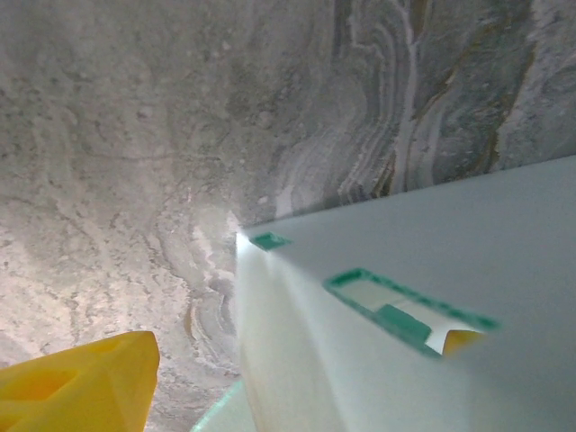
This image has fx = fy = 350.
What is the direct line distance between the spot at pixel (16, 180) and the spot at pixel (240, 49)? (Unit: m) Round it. 0.05
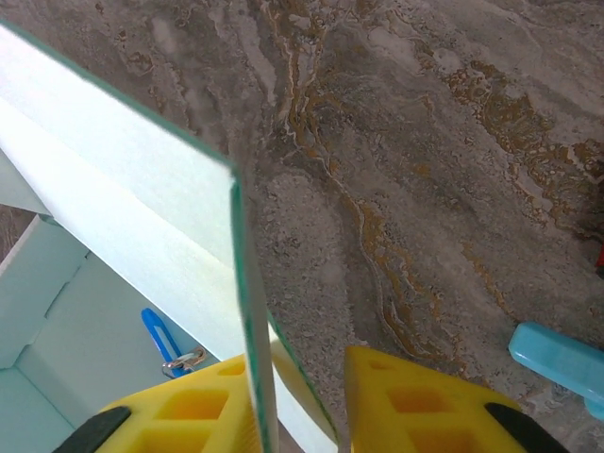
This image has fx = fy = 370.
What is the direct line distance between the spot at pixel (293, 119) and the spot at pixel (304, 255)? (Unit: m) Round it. 0.08
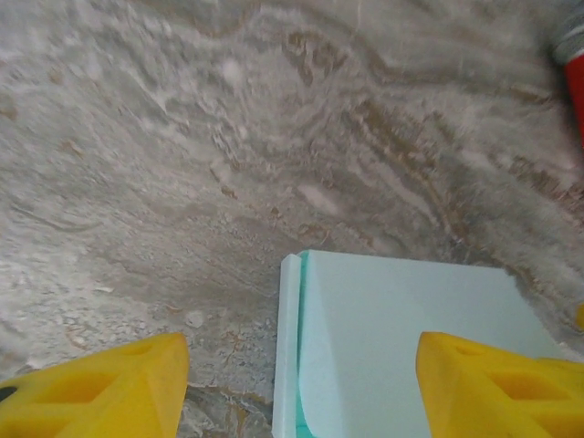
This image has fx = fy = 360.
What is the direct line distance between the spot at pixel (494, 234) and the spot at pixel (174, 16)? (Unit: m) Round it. 0.30
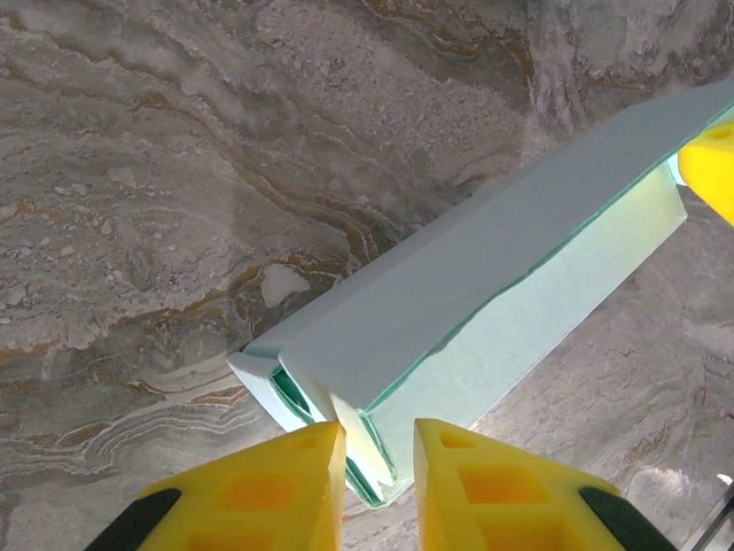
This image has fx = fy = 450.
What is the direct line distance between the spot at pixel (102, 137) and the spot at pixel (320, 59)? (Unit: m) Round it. 0.10
